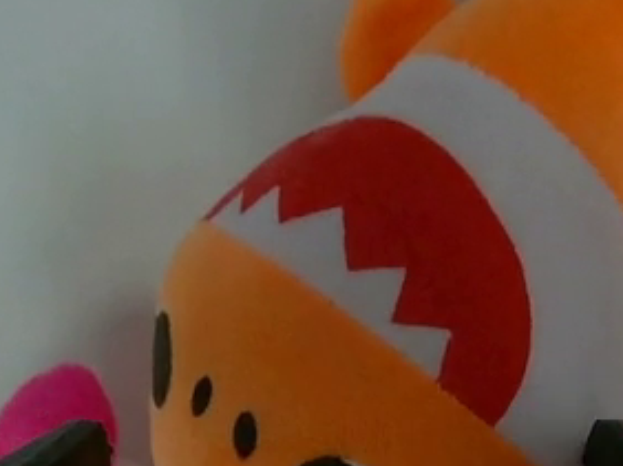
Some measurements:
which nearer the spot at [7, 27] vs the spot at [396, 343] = spot at [396, 343]
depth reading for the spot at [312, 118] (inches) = 9
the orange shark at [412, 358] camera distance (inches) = 6
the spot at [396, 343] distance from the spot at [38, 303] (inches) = 6
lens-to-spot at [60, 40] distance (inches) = 10
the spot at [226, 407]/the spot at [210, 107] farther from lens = spot at [210, 107]
